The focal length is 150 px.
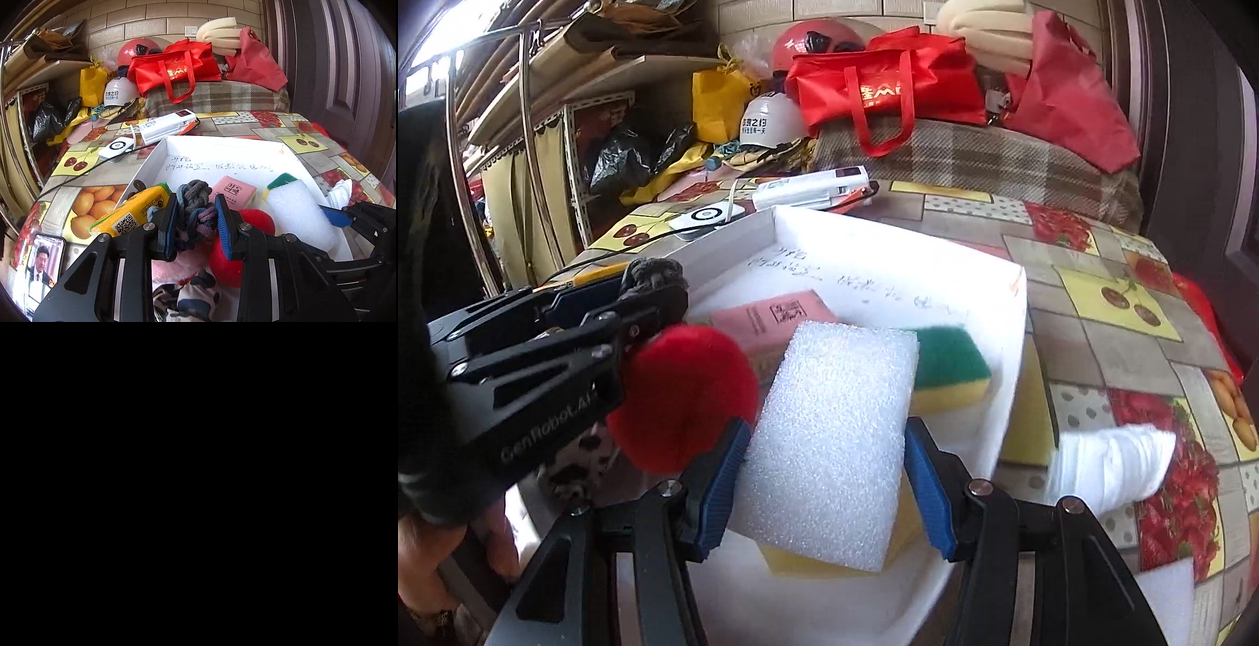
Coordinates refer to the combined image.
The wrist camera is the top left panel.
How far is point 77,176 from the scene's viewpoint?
22.5 cm

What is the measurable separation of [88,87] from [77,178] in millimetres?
606

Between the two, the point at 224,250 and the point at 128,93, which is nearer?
the point at 224,250

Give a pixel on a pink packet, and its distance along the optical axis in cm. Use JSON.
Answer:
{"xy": [234, 190], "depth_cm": 17.9}

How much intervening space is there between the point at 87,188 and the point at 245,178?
27.6 centimetres

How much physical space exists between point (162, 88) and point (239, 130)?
0.379 metres

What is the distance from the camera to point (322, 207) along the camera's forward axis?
0.377ft

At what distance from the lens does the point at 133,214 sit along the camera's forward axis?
0.323 feet

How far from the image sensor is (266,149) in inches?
10.79

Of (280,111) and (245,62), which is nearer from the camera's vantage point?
(245,62)

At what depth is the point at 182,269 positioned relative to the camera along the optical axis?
10.0cm

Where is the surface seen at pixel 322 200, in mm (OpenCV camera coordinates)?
(161, 49, 140)

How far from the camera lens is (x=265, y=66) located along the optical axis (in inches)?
22.01

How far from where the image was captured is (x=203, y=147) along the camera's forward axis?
0.297 metres

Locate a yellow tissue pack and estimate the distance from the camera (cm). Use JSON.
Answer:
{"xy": [134, 213], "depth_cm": 9.9}

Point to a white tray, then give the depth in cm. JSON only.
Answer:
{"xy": [292, 153], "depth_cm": 22.8}

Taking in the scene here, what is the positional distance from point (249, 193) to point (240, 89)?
600mm

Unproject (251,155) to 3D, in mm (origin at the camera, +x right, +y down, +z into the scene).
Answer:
(107, -12, 284)

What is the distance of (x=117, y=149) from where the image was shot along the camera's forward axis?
1.019 feet

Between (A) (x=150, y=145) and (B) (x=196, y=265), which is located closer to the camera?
(B) (x=196, y=265)

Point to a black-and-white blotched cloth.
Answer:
(188, 299)
